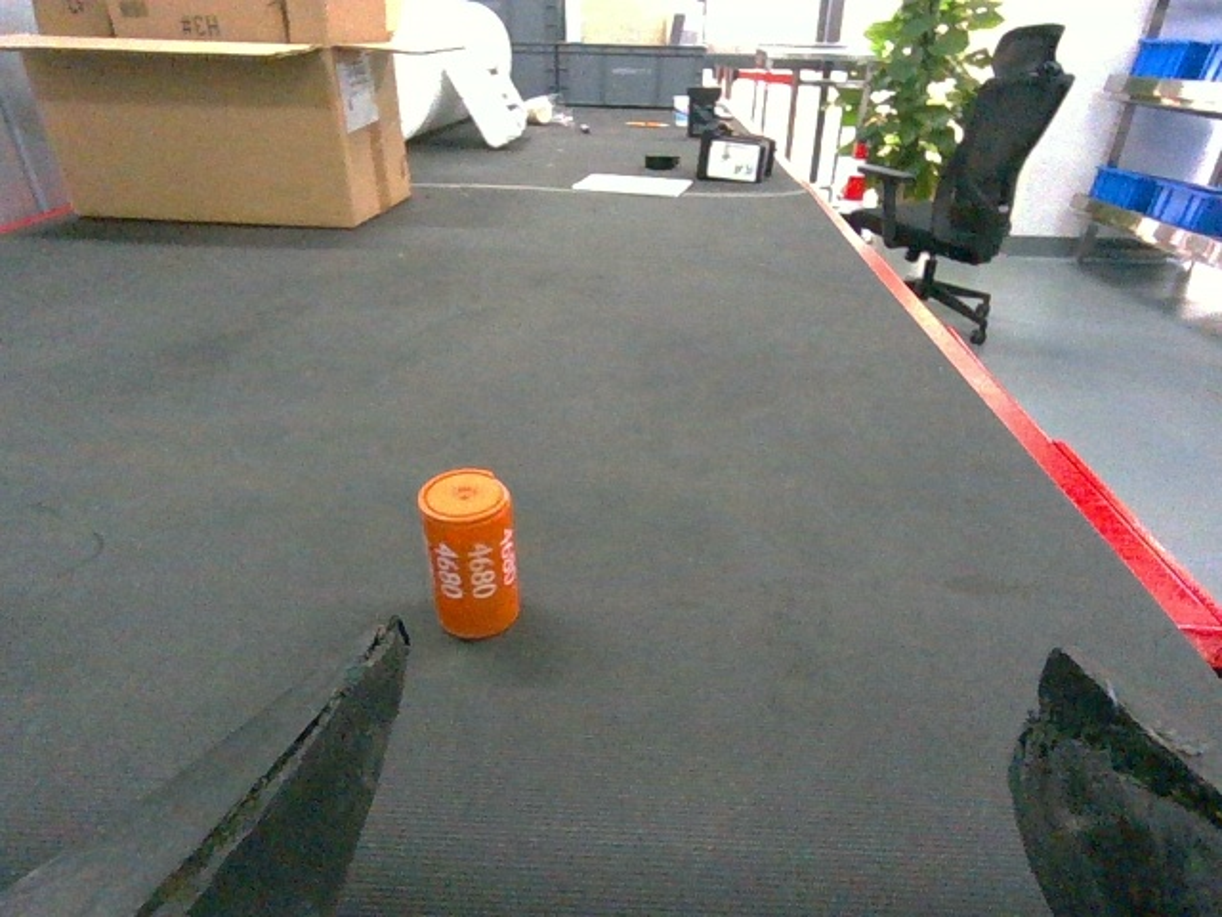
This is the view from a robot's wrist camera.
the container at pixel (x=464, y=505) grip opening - 4cm
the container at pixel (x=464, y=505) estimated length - 9cm
